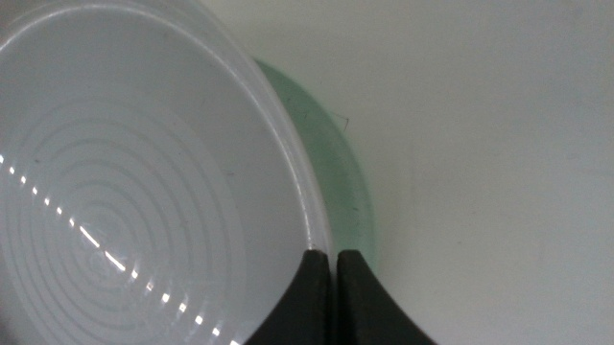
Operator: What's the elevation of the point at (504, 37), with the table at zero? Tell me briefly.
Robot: The point at (504, 37) is 0.0 centimetres above the table.
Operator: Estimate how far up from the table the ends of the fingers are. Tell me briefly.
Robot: To bring its tips level with the table, the hand must descend 9.3 centimetres.
